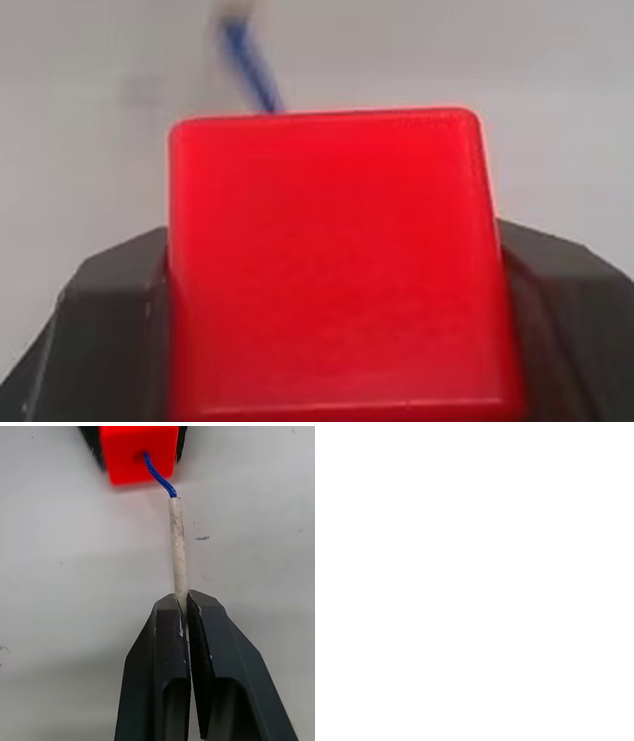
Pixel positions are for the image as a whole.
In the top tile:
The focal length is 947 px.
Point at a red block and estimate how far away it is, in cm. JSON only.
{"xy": [341, 295], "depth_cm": 8.0}
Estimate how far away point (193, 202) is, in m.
0.09
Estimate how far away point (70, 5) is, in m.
0.14
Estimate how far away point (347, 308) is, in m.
0.08
